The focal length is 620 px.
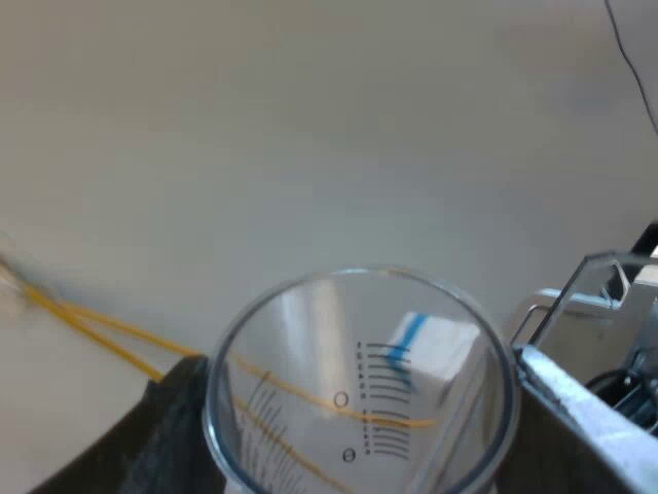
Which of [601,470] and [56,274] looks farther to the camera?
[56,274]

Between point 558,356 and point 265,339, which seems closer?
point 265,339

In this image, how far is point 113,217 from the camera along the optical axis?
88.2 centimetres

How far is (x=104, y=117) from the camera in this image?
2.842 feet

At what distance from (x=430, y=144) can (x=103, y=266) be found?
0.48 meters

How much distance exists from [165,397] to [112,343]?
832mm

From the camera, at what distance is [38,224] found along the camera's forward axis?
0.83m

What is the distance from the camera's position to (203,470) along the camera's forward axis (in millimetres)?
110

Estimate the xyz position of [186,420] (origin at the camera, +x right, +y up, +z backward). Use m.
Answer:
(-0.024, -0.025, -0.099)

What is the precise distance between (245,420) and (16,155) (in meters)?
0.81

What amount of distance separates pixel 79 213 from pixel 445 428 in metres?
0.82

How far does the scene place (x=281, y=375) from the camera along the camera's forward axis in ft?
0.45

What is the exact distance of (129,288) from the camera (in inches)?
35.46

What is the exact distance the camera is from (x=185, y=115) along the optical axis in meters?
0.91

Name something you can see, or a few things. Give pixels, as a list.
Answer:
- hopper [601,300]
- clear measuring glass [360,381]

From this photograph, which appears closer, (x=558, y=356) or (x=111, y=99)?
(x=558, y=356)

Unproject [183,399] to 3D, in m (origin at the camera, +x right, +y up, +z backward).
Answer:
(-0.024, -0.021, -0.097)

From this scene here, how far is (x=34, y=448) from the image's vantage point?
0.84m
